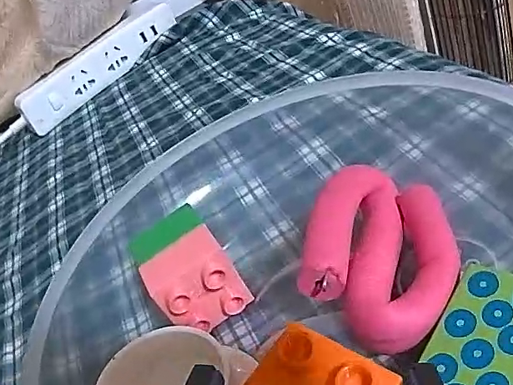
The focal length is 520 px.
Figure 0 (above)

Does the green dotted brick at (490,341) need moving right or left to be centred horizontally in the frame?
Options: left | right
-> left
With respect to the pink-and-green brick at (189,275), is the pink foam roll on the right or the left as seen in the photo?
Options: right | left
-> right
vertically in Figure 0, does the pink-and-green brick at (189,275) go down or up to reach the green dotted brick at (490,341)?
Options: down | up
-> down
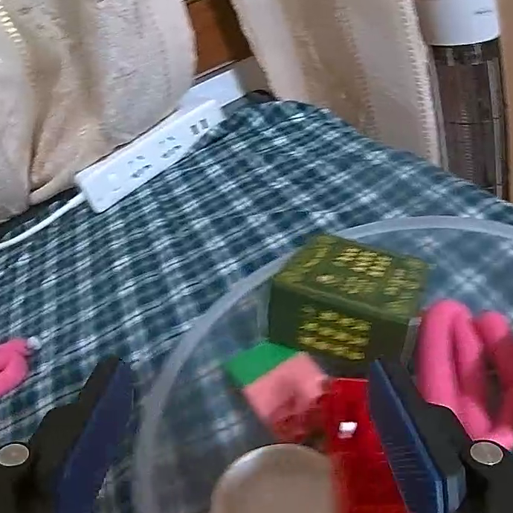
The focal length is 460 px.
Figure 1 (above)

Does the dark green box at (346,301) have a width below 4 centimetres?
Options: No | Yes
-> No
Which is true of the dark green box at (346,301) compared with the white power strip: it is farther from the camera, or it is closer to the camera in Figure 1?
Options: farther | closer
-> closer
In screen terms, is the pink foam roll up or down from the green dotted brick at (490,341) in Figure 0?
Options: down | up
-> up
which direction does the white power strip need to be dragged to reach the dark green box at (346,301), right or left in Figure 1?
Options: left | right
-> right
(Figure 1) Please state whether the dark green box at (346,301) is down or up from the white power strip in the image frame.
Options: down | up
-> down
